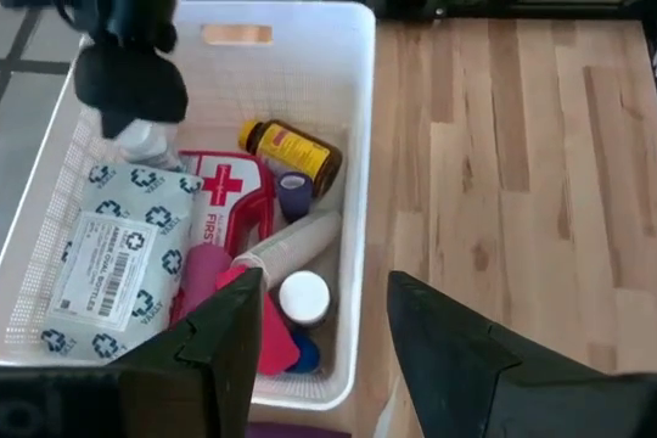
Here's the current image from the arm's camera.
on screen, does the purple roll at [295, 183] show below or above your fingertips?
Above.
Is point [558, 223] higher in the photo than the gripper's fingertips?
Yes.
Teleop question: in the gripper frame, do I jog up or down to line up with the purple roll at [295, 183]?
Down.
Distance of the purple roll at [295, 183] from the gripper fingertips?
370 mm.
